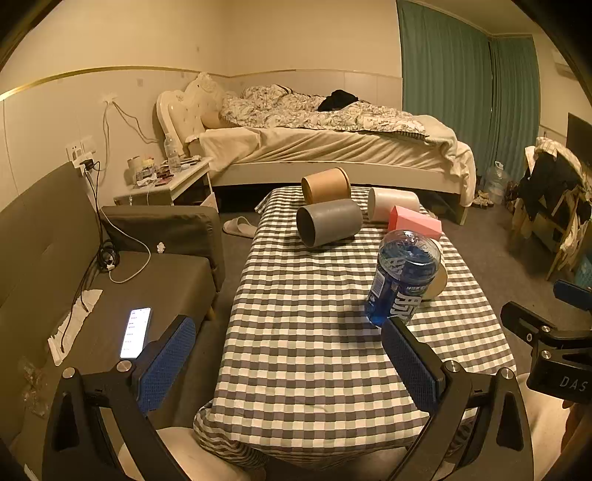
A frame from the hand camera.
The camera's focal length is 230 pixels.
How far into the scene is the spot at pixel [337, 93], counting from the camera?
62.7 in
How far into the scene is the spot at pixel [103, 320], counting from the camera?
19.5 in
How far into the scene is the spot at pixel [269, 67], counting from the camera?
79.3 in
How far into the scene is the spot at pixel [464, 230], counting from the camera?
52.2 in
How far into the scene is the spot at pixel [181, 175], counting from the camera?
37.9 in
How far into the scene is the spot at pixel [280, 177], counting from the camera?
52.6 in
